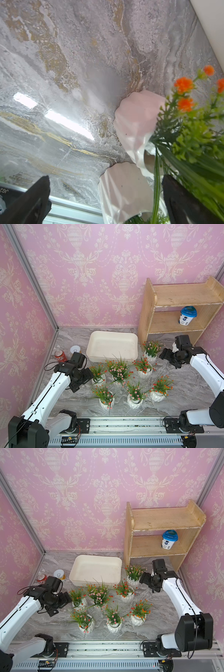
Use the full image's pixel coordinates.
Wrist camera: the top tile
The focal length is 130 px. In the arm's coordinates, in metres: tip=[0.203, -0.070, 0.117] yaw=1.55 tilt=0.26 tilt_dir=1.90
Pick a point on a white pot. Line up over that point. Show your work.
White pot: pixel (126, 193)
Where the gripper would land: (89, 118)
Error right in the picture: about 0.044 m
Error up in the picture: about -0.095 m
Picture right, in the arm's axes = (cos(yaw), sin(yaw)) = (cos(1.55), sin(1.55)) = (0.021, 1.000)
Picture up, in the arm's axes = (-sin(yaw), cos(yaw)) = (-1.000, 0.021)
Move = error right * picture right + error up * picture up = 0.044 * (0.021, 1.000) + (-0.095) * (-1.000, 0.021) = (0.096, 0.042) m
New position = tip + move = (0.203, -0.070) + (0.096, 0.042) = (0.299, -0.028) m
Length of the move = sqrt(0.096^2 + 0.042^2) = 0.105 m
Already lined up (within 0.02 m)? 0.105 >= 0.02, so no
